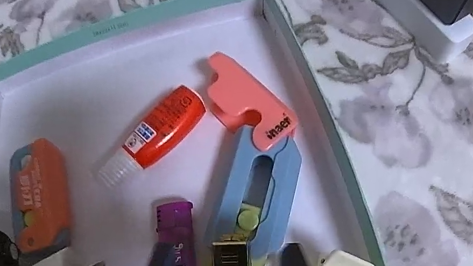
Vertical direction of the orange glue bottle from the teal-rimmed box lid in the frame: down
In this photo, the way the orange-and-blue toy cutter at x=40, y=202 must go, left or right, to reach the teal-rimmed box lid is right.
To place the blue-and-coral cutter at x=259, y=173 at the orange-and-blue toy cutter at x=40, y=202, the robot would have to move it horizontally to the left in the image.
